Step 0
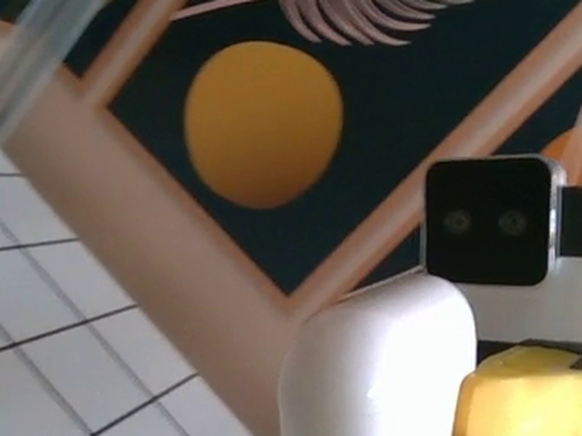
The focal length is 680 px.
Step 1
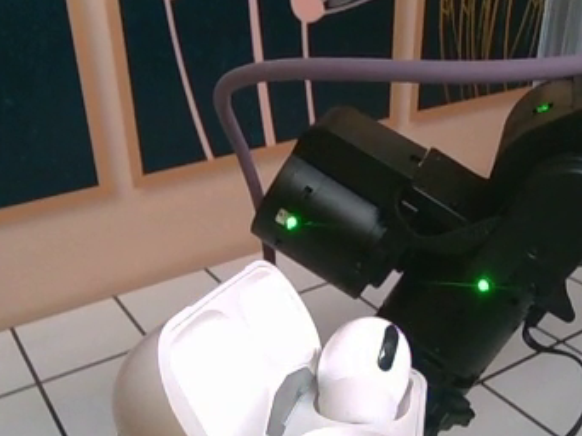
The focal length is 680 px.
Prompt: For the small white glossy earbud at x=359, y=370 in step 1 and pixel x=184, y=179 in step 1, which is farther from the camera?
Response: Pixel x=184, y=179 in step 1, it's more distant.

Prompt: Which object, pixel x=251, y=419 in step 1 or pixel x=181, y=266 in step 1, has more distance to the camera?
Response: Pixel x=181, y=266 in step 1 lies farther out.

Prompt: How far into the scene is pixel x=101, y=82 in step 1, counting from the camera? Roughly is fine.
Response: That's 61 centimetres.

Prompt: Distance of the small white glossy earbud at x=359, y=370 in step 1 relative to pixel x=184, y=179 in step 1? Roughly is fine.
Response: Just about 59 centimetres.

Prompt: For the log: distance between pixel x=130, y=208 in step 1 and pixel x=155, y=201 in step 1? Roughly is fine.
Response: I'd say 3 centimetres.

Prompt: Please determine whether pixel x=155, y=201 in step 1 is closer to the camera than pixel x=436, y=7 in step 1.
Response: Yes.

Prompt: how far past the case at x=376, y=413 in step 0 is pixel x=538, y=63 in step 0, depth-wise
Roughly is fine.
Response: Pixel x=538, y=63 in step 0 is farther by 56 centimetres.

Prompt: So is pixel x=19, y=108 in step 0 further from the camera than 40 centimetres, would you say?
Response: Yes.

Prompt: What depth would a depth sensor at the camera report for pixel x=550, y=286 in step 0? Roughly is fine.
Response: Roughly 22 centimetres.

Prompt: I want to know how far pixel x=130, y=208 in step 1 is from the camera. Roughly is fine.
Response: It's roughly 66 centimetres from the lens.

